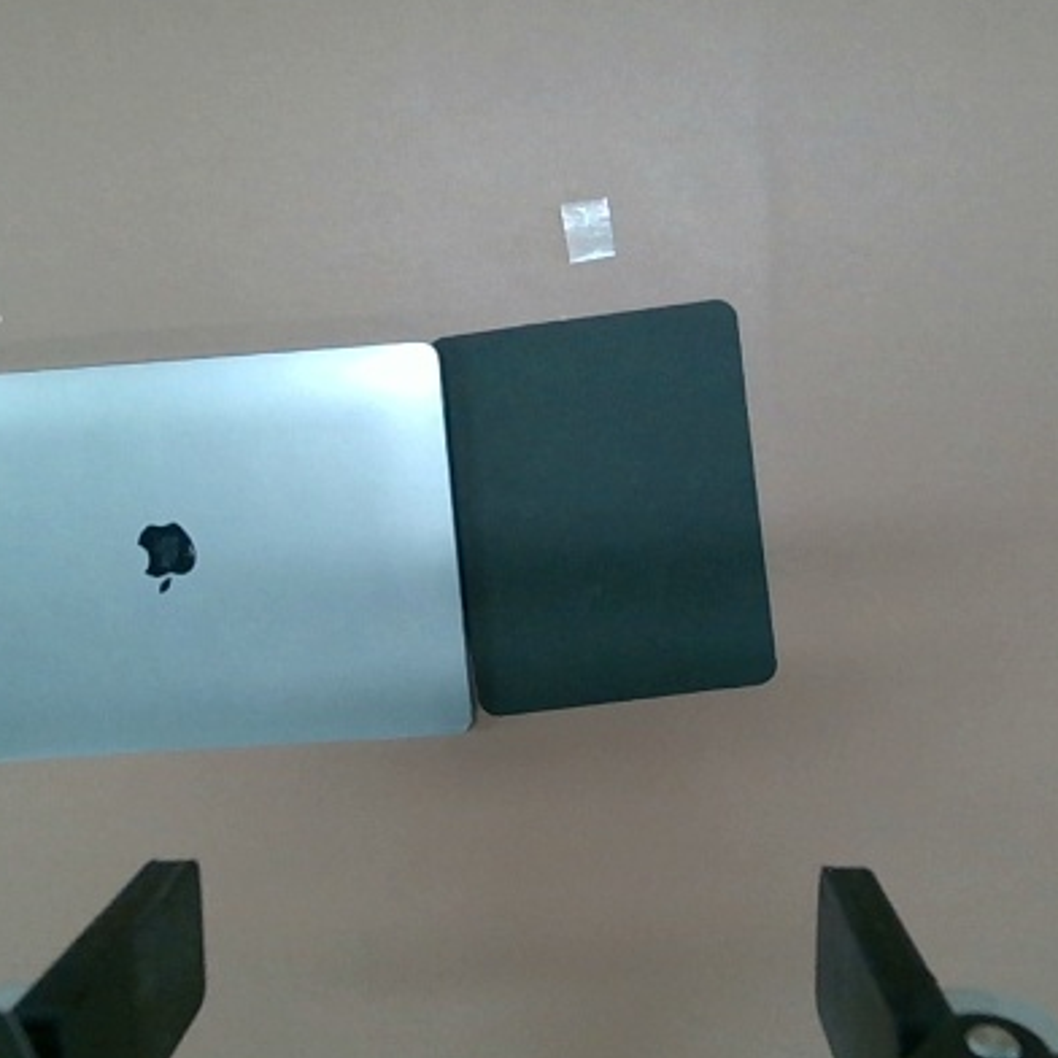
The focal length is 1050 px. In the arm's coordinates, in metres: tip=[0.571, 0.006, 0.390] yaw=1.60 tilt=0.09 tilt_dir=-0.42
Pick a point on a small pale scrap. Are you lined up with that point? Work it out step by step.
Small pale scrap: at (589, 241)
Going straight down, the gripper lands at: (586, 489)
Gap right in the picture ≈ 0.003 m
Gap up in the picture ≈ 0.127 m
Picture right, in the arm's axes = (cos(yaw), sin(yaw)) = (cos(1.60), sin(1.60)) = (-0.029, 1.000)
Picture up, in the arm's axes = (-sin(yaw), cos(yaw)) = (-1.000, -0.029)
Move = gap right * picture right + gap up * picture up = 0.003 * (-0.029, 1.000) + 0.127 * (-1.000, -0.029) = (-0.127, -0.001) m
Target = tip + move = (0.571, 0.006) + (-0.127, -0.001) = (0.444, 0.005) m
Distance to move = sqrt((-0.127)^2 + (-0.001)^2) = 0.127 m
Lined up (within 0.02 m)? 0.127 >= 0.02, so no
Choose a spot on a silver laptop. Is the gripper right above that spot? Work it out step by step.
Silver laptop: at (157, 551)
Going straight down, the gripper lands at: (586, 489)
Gap right in the picture ≈ -0.225 m
Gap up in the picture ≈ -0.028 m
Picture right, in the arm's axes = (cos(yaw), sin(yaw)) = (cos(1.60), sin(1.60)) = (-0.029, 1.000)
Picture up, in the arm's axes = (-sin(yaw), cos(yaw)) = (-1.000, -0.029)
Move = gap right * picture right + gap up * picture up = -0.225 * (-0.029, 1.000) + (-0.028) * (-1.000, -0.029) = (0.035, -0.224) m
Target = tip + move = (0.571, 0.006) + (0.035, -0.224) = (0.606, -0.218) m
Distance to move = sqrt(0.035^2 + (-0.224)^2) = 0.227 m
Lined up (within 0.02 m)? 0.227 >= 0.02, so no
